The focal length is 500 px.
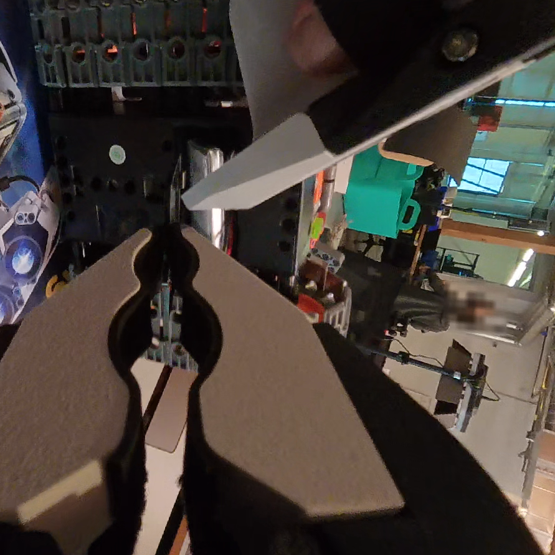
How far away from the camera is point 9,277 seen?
0.636ft

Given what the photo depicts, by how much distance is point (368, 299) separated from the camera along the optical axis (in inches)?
117.34

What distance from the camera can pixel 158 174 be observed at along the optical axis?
0.611ft

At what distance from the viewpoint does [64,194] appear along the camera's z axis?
20.5cm

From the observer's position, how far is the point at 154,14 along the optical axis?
161mm

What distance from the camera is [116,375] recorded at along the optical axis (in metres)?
0.079

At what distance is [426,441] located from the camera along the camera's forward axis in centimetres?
7.9

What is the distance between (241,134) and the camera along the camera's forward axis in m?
0.175
